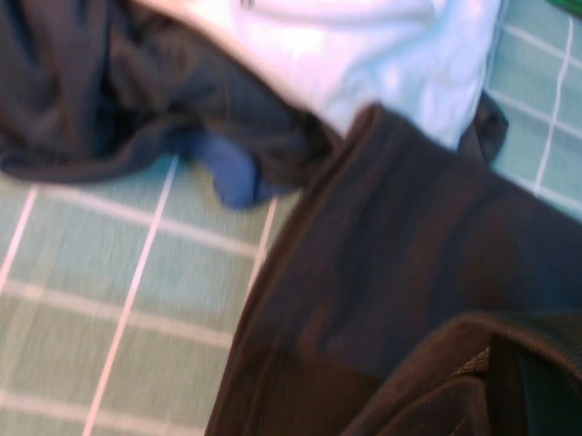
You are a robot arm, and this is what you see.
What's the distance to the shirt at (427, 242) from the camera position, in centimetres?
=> 26.4 centimetres
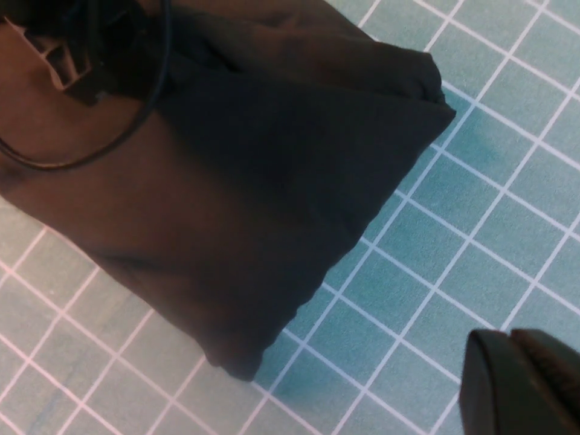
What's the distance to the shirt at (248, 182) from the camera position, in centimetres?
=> 35.0 centimetres
